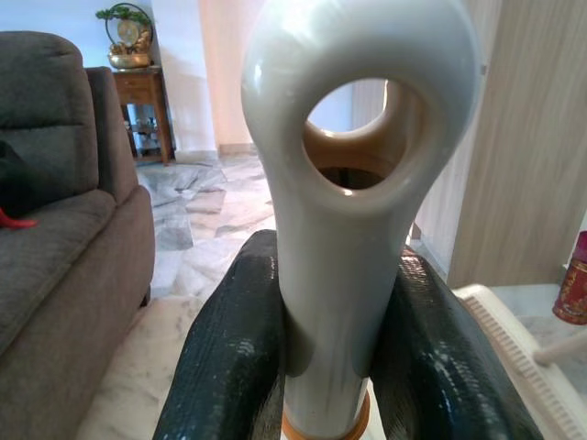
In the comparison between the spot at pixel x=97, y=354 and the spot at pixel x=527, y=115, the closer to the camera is the spot at pixel x=97, y=354.
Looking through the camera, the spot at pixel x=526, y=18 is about 0.956 m away.
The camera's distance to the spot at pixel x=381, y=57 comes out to 0.062 m.
